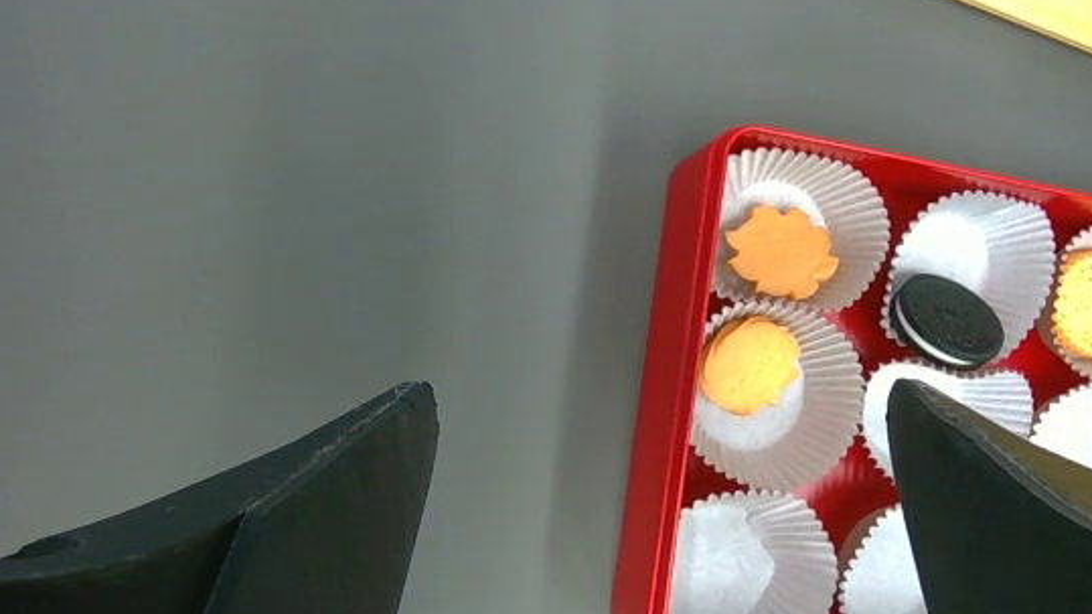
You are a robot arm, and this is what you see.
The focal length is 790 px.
Operator: For the orange chip cookie at (781, 258) to reach the white paper cup at (754, 570), which vertical direction in the image does it need to move?
Robot: down
Operator: State which way the orange chip cookie at (781, 258) must move sideways for it to be horizontally centred in the photo.
Robot: left
Operator: Based on the image, is the orange chip cookie at (781, 258) more than 0.06 m across? Return a boolean.
Robot: false
